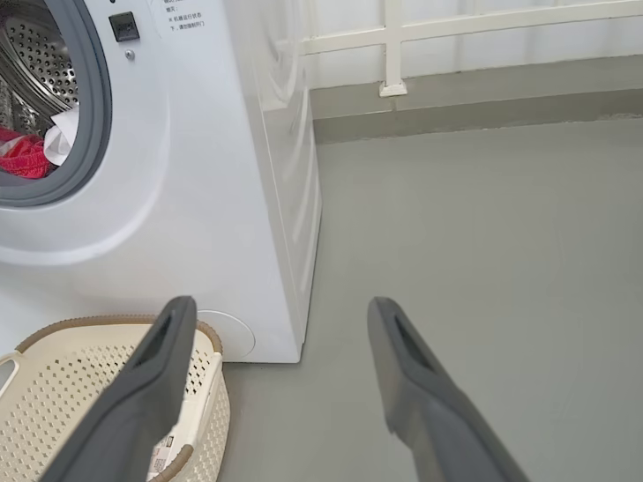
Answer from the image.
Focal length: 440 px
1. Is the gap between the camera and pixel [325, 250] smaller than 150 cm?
yes
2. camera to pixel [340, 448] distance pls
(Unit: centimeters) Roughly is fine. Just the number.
54
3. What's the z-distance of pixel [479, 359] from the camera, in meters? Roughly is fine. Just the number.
0.64
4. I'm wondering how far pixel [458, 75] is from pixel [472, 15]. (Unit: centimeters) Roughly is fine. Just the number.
19
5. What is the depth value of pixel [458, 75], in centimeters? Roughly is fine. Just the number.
143
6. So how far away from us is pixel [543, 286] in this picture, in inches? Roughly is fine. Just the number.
29
